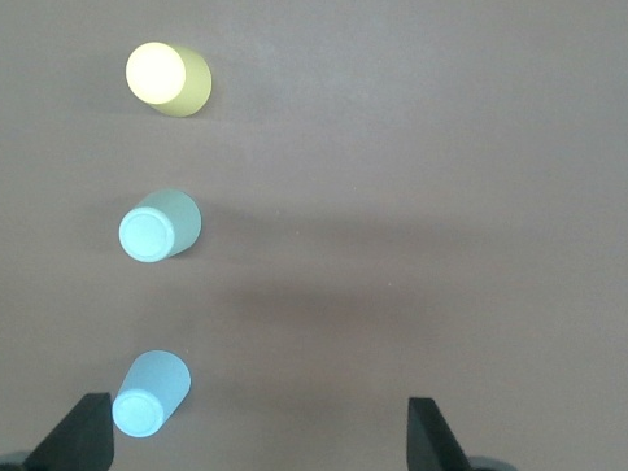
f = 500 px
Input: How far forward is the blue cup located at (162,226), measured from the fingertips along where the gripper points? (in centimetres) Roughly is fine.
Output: approximately 34 centimeters
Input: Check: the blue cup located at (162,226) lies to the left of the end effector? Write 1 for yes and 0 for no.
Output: 1
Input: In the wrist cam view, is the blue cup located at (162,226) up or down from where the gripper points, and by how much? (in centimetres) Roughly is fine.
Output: 2 centimeters up
